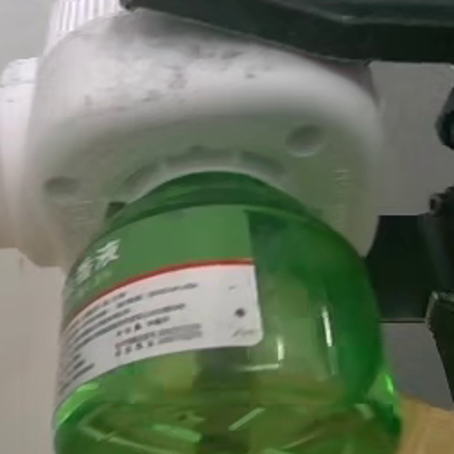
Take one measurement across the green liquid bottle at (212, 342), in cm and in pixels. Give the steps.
True size: about 4.0 cm
Edge pixels: (61, 342), (379, 342)
Apparent size = 379 - 61 = 318 px
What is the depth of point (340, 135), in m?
0.09
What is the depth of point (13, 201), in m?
0.10
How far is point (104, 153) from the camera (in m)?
0.09
